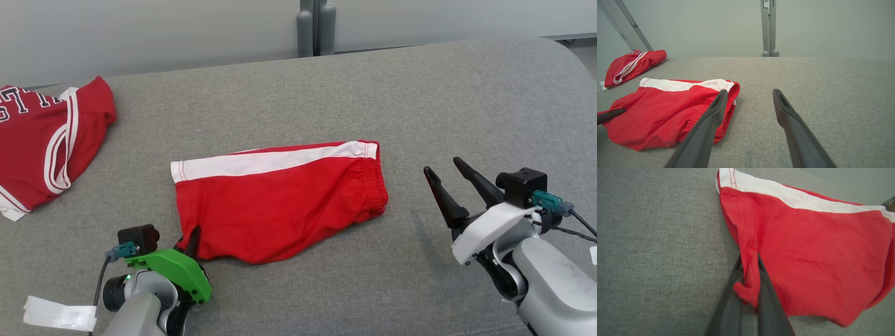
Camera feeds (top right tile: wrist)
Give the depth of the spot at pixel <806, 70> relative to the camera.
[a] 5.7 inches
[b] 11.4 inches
[b]

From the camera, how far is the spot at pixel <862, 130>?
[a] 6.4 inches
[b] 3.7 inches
[a]

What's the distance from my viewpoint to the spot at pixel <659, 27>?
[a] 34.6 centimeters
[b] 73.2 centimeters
[b]

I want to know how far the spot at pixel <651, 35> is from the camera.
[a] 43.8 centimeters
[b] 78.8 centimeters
[b]

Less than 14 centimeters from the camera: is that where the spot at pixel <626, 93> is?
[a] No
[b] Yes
[a]

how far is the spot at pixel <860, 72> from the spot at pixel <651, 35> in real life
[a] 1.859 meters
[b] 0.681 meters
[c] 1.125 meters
[c]

